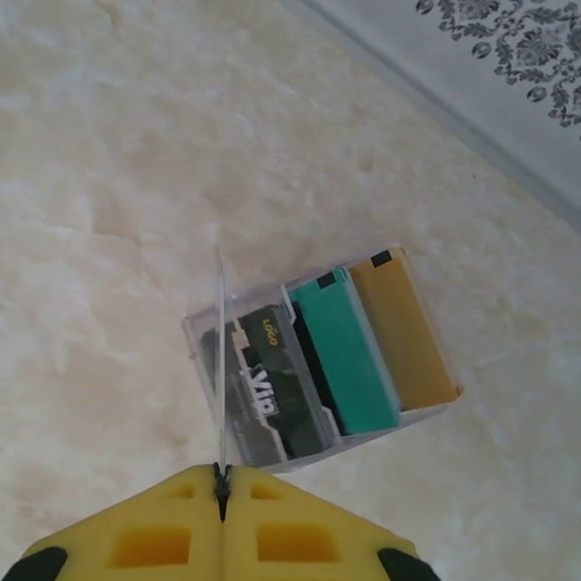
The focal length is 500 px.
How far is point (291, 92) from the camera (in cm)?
39.1
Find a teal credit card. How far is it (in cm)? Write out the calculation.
Location: (342, 338)
Edges: (318, 280), (377, 431)
Size in the image = sqrt((377 - 318)^2 + (431 - 280)^2) = 162 px
Actual size: about 9.1 cm
Distance from the camera = focal length * actual size / size in the image = 500 * 9.1 / 162 = 28.1 cm
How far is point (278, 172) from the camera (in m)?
0.369
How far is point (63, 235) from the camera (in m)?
0.313
